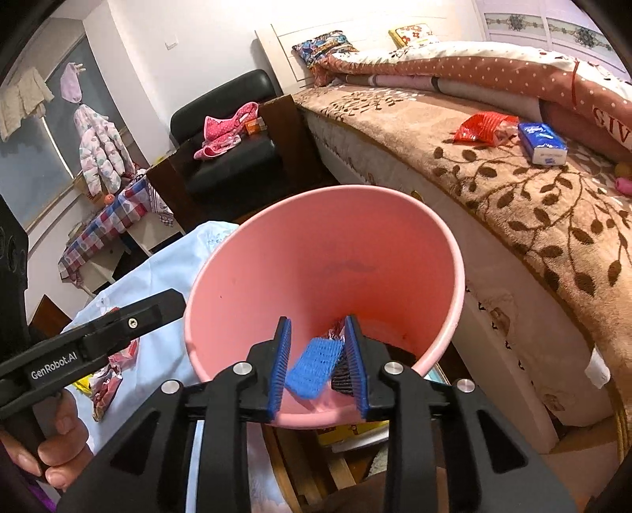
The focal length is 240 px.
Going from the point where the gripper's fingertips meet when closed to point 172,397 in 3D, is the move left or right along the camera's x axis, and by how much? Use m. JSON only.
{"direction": "left", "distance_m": 0.048}

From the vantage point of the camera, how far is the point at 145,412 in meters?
0.051

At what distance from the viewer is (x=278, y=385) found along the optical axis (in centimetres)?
8.1

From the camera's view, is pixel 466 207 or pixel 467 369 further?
pixel 467 369

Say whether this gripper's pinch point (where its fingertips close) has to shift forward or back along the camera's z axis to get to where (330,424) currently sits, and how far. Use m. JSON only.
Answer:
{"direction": "back", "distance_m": 0.030}

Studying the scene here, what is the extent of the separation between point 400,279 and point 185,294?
253 mm

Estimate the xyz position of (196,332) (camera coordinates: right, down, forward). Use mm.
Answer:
(-98, 58, 175)

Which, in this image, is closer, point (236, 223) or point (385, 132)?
point (385, 132)

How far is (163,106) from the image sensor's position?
1.346 meters

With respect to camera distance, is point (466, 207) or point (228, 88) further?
point (228, 88)

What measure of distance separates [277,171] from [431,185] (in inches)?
42.08

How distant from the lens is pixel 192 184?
119.2 centimetres

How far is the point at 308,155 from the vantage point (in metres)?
1.239

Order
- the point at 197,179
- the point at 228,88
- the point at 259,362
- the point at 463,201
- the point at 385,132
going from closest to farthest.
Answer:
1. the point at 259,362
2. the point at 463,201
3. the point at 385,132
4. the point at 197,179
5. the point at 228,88

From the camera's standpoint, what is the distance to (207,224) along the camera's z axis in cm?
35.9

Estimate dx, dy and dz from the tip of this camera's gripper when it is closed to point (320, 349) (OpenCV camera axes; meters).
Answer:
(0.003, 0.080, 0.173)

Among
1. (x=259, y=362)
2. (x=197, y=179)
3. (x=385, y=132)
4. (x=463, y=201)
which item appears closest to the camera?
(x=259, y=362)

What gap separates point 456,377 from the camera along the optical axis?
16.74 inches

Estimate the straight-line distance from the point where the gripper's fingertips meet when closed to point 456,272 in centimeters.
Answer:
9.1

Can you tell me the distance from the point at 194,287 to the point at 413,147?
0.366 metres

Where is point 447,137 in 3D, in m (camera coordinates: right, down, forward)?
(0.201, -0.189, 0.302)

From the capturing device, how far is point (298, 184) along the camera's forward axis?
133.6 cm

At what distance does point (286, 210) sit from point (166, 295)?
167 millimetres

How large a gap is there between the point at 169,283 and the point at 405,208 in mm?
310

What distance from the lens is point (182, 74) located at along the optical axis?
123.6 centimetres

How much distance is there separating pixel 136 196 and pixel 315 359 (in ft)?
4.873

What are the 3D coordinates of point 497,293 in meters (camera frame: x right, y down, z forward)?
(0.241, 0.044, 0.259)
